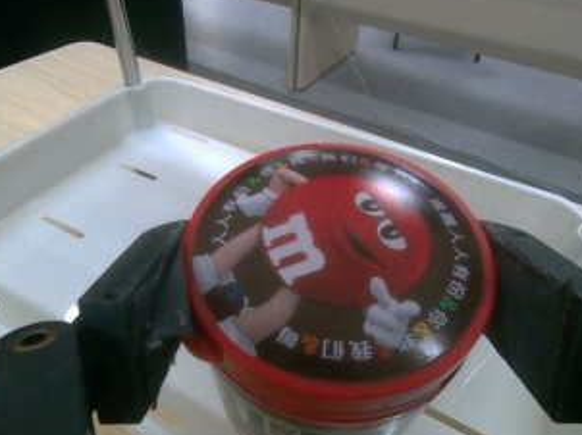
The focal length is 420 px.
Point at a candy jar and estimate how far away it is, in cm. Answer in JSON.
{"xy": [338, 266], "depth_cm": 8.1}
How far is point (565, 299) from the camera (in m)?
0.068
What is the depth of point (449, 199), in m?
0.094
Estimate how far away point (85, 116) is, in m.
0.282
